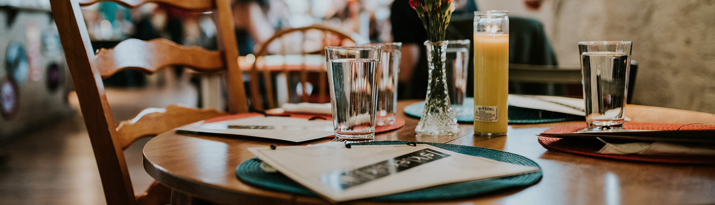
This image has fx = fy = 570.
### How much does the second clear glass at (x=353, y=90) measure along its longest side, in millimeters?
138

### Judging true size rather than image size, which is larger, the teal woven placemat at (x=433, y=192) or the tall glass candle?
teal woven placemat

### I need the width of the tall glass candle. Use millimeters.
56

### how big is the green round placemat at (x=513, y=114) lengthwise
Use millimeters.
362

### Taking depth into account, what's the distance between the white paper at (x=267, y=127) and the tall glass candle at (x=491, y=72), in millimeters?
396

### Work out how far the green round placemat at (x=513, y=114) is from the camera's viewpoint. Use millimeters.
1167

